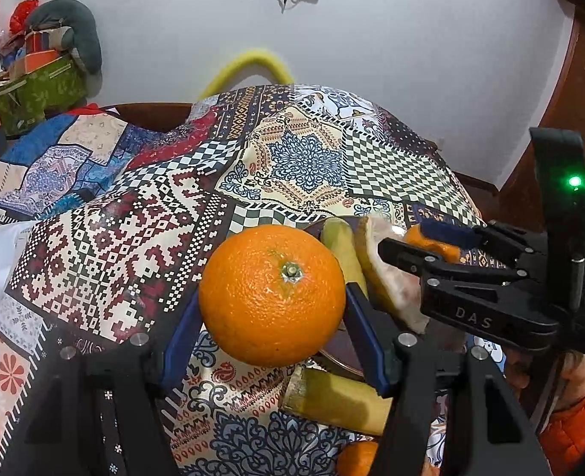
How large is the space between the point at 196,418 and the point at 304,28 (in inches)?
54.83

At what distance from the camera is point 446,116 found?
4.431 feet

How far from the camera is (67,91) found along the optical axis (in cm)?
79.9

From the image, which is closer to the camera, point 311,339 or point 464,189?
point 311,339

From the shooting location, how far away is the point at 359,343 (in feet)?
0.295

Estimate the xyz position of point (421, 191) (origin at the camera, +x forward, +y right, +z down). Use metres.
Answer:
(0.378, 0.207, -0.071)

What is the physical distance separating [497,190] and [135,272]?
261.0 centimetres

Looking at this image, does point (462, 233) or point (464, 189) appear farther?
point (464, 189)

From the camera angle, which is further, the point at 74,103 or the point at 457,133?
the point at 457,133

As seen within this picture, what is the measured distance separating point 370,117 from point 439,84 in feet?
3.842

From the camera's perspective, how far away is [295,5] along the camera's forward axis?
2.829 ft

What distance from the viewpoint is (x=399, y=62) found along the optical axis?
1099 mm

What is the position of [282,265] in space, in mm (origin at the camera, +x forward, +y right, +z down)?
(96, -4, 10)

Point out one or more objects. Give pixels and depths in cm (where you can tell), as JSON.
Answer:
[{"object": "small orange", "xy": [355, 460]}, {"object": "patchwork cloth", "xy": [138, 244], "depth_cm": 19.6}]

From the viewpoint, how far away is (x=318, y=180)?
352mm

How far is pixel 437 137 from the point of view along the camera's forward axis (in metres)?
1.485

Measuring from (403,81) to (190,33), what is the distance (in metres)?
1.162

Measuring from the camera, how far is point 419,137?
21.38 inches
